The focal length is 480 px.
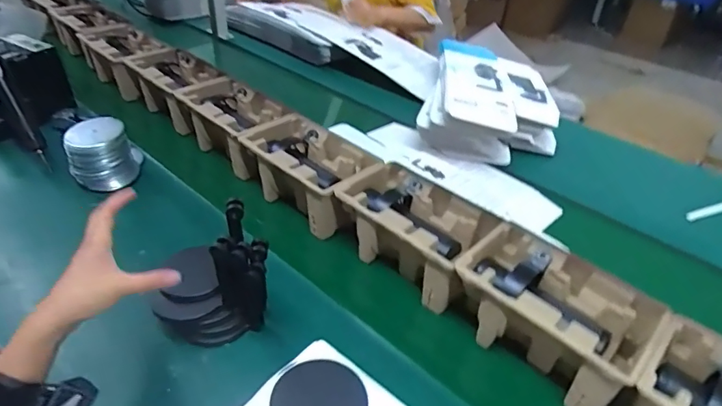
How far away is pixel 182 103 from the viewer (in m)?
0.924

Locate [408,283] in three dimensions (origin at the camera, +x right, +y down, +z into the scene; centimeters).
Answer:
(7.1, 12.0, 70.9)

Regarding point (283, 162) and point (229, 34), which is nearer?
point (283, 162)

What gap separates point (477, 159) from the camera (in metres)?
0.979

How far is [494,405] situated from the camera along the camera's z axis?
610mm

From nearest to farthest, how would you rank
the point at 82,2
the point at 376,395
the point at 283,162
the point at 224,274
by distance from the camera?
the point at 376,395 → the point at 224,274 → the point at 283,162 → the point at 82,2

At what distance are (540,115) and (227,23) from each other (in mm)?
1015

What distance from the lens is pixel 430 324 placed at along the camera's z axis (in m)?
0.662

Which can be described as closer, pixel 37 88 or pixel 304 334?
pixel 304 334

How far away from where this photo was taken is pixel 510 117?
0.990 m

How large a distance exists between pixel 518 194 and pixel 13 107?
964 millimetres

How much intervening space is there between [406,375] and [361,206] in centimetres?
23.7

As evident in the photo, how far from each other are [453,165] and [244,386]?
60.2 cm

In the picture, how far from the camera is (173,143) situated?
1061mm

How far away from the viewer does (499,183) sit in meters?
0.933

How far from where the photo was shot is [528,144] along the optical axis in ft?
3.395

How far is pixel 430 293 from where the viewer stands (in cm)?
65.4

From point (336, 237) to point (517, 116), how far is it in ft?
1.623

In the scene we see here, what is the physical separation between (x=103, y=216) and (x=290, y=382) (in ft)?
0.822

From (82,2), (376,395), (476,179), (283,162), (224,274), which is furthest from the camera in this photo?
(82,2)

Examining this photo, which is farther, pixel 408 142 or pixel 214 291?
pixel 408 142

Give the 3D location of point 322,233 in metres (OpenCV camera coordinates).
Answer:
(-0.063, 0.051, 0.789)

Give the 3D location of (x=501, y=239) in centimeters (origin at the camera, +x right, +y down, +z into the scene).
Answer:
(19.6, 5.1, 66.1)
